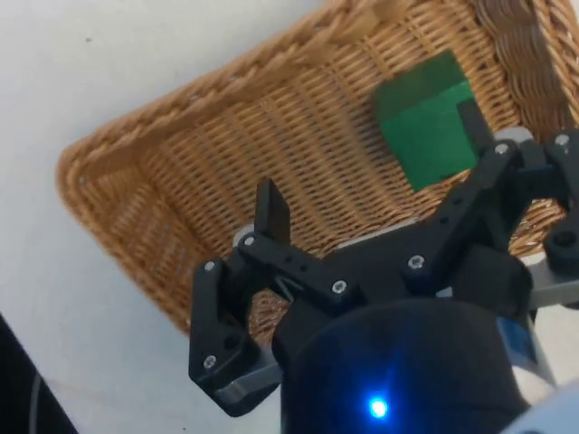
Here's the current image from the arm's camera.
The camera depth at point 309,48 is 278mm.
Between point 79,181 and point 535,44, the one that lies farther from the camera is point 79,181.
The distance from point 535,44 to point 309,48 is 115mm.
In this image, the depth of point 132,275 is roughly 368mm.
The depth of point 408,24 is 315mm.
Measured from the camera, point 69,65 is 355mm away.
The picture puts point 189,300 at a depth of 395mm.
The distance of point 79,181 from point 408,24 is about 214mm.
